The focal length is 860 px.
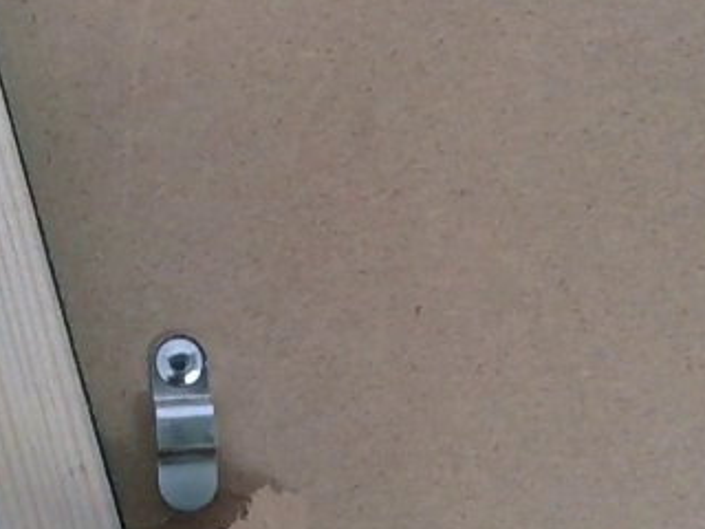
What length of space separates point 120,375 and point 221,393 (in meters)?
0.014

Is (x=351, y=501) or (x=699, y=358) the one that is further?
(x=699, y=358)

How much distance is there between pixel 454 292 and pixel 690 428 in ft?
0.141

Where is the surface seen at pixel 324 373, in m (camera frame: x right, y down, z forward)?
(-0.004, 0.015, 0.122)

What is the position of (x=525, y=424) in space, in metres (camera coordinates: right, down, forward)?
(0.025, 0.024, 0.130)

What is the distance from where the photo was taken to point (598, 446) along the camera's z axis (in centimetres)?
13.2

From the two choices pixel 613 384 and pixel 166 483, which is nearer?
pixel 166 483

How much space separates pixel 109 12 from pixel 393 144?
4.5 cm

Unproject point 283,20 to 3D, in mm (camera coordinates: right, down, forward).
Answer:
(-11, -36, 132)

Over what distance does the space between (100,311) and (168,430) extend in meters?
0.019

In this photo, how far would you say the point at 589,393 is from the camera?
134mm

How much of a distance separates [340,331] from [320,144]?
0.091ft

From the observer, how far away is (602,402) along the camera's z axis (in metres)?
0.134

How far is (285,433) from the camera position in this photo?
0.387 ft

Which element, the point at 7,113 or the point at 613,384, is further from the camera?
the point at 613,384

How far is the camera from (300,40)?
0.132m

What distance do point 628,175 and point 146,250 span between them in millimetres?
77

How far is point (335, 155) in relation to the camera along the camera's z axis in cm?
12.9

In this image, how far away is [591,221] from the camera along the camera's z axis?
0.459ft

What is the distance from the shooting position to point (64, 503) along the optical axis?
0.095 meters

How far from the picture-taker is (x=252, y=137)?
126 mm
